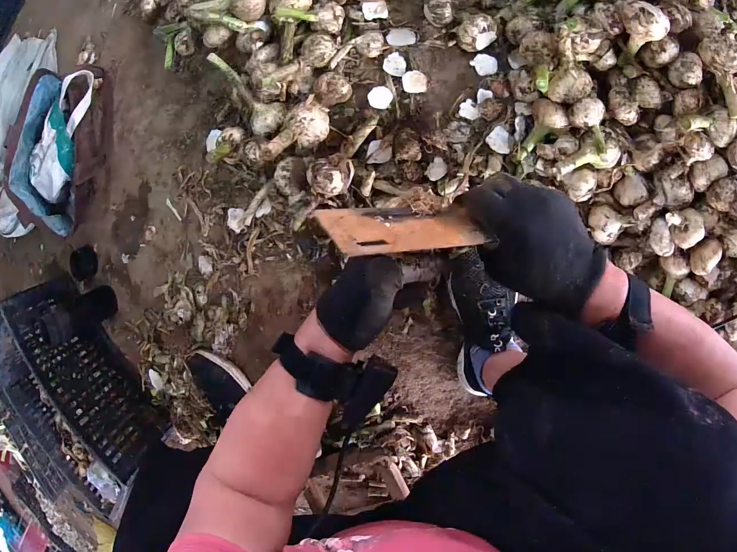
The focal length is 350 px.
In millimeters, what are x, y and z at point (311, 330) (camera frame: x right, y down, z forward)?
(-47, 44, 283)

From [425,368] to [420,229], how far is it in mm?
344

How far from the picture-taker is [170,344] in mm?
544

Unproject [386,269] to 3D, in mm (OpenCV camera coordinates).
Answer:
(14, -5, 263)

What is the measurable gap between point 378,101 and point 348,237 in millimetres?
302

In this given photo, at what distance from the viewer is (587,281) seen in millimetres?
221

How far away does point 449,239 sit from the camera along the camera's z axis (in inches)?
9.16

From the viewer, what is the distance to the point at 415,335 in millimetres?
513

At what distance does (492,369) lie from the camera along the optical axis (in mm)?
399

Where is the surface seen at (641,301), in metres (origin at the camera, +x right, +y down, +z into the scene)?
(0.207, 0.020, 0.207)

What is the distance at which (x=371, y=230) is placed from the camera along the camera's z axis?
0.720ft

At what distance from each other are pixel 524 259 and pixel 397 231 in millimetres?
98

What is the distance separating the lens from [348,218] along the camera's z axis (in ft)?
0.740

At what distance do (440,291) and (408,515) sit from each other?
31.1cm

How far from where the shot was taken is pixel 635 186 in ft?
1.147

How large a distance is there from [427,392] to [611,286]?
1.211ft

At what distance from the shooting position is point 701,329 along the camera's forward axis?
0.187m
